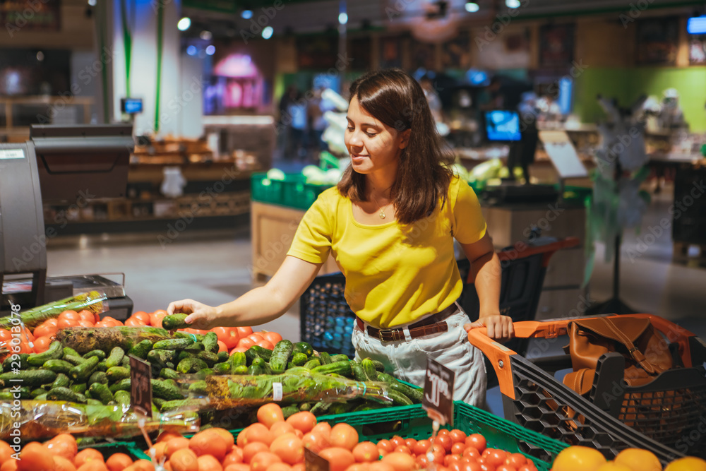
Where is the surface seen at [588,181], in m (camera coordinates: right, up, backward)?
(3.06, 0.71, -8.98)

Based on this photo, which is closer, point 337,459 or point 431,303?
point 337,459

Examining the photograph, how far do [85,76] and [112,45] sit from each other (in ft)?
19.4

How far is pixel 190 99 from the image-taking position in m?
12.6

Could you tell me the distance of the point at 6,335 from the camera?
1.97 m

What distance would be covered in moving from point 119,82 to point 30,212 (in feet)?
23.9

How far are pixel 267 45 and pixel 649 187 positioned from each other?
1274 cm

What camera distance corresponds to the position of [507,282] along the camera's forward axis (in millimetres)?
2875

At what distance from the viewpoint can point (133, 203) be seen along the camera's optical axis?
27.5ft

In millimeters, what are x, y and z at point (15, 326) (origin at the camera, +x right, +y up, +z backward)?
(-1005, -271, -2059)

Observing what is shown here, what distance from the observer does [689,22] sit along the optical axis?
1139 cm

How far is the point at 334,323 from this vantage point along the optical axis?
2844 mm

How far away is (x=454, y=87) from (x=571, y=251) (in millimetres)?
11263

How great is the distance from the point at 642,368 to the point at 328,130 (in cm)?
421

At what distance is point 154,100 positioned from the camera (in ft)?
31.4

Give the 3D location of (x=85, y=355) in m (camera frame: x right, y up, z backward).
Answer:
(-0.67, -0.30, -1.74)

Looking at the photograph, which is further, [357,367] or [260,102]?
[260,102]

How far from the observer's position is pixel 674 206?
25.5ft

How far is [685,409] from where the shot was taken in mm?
1576

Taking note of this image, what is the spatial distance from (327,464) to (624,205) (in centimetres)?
397

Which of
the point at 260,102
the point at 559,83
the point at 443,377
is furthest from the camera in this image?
the point at 260,102

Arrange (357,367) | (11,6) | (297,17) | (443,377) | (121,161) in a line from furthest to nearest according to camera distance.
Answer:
(297,17), (11,6), (121,161), (357,367), (443,377)

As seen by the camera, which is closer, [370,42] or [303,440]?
[303,440]
